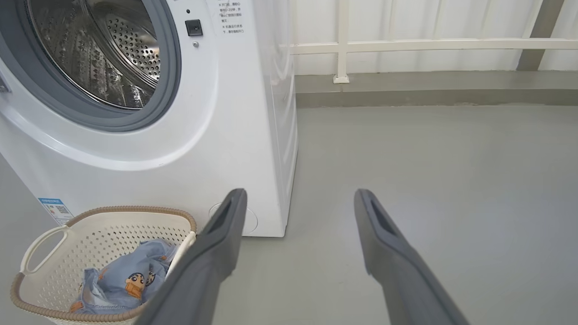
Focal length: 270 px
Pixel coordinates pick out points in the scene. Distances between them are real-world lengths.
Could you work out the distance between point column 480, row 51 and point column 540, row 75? roughly 264 millimeters
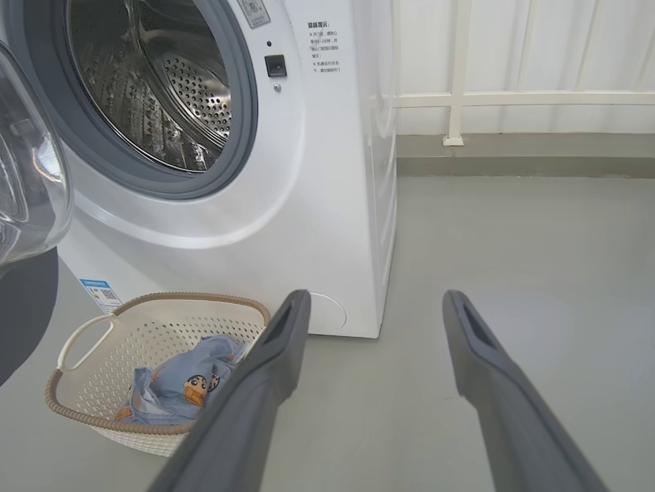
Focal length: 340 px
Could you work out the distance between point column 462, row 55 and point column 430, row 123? roughly 256 millimeters
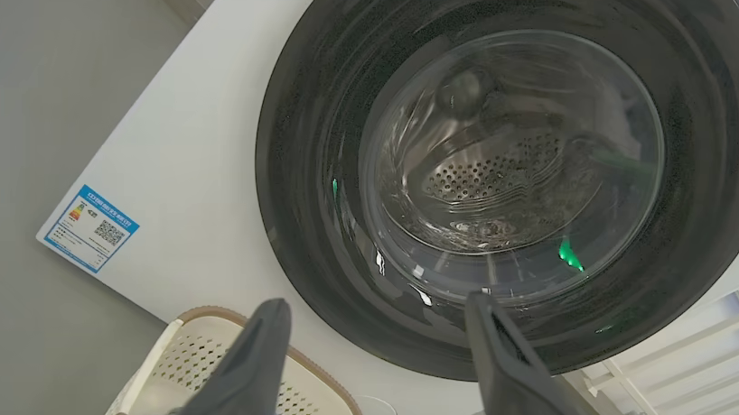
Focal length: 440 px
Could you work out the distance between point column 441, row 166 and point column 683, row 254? roughly 259 millimeters
